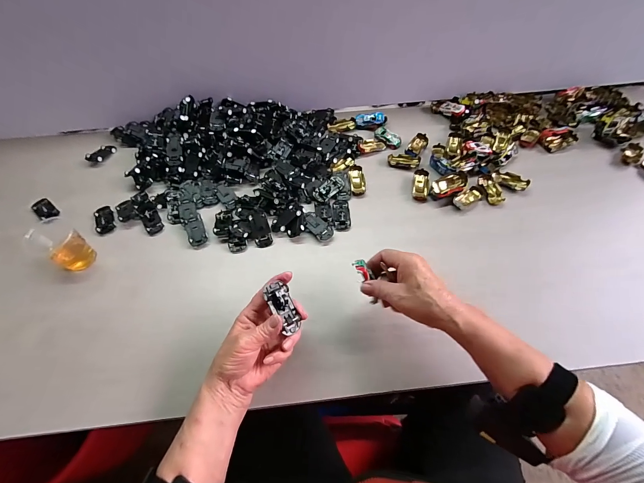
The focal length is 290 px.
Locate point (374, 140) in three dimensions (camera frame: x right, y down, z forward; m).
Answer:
(0.110, -0.214, 0.625)

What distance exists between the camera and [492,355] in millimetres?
286

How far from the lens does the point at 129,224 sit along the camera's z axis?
0.529m

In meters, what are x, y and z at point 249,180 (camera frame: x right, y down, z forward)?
(-0.140, -0.119, 0.568)

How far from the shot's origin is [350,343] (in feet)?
1.430

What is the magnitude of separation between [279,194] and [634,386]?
1.377 meters

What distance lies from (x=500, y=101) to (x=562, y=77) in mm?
497

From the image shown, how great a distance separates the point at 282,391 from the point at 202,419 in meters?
0.117

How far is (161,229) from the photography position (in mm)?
522

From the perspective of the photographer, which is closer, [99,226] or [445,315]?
[445,315]

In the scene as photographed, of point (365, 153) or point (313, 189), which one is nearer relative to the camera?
point (313, 189)

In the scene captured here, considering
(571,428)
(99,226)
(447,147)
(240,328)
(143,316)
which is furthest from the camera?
(447,147)

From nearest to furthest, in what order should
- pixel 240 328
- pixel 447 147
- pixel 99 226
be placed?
1. pixel 240 328
2. pixel 99 226
3. pixel 447 147

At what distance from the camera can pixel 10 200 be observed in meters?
0.559

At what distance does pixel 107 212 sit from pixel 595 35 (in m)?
1.339

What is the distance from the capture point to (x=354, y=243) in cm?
50.2

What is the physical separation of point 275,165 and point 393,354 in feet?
1.290

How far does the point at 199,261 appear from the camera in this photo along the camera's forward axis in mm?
491

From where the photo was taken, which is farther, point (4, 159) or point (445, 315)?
point (4, 159)

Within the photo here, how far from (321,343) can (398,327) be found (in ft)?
0.384

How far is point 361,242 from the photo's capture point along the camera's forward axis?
50.3 centimetres

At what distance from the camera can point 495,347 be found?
0.935ft

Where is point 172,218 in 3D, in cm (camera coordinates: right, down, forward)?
(-26.9, -4.1, 52.7)
